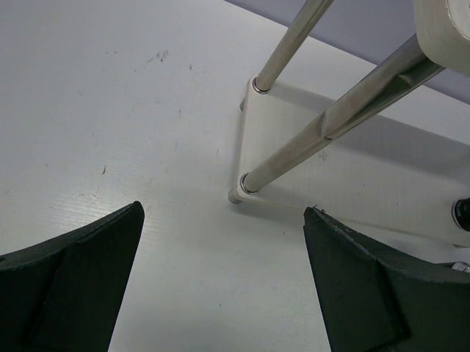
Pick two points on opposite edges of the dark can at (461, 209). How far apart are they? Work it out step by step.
Actual size: about 4.8 cm
Edges: (461, 199), (461, 228)
Apparent size = 228 - 199 = 29 px
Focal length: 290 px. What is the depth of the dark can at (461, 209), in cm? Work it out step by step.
Distance = focal length * actual size / apparent size = 290 * 4.8 / 29 = 48.0 cm
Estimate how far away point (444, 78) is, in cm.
64.5
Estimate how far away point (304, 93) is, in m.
0.457
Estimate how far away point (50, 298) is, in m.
0.077
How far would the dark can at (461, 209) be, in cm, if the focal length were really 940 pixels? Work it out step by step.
Distance = focal length * actual size / apparent size = 940 * 4.8 / 29 = 155.6 cm
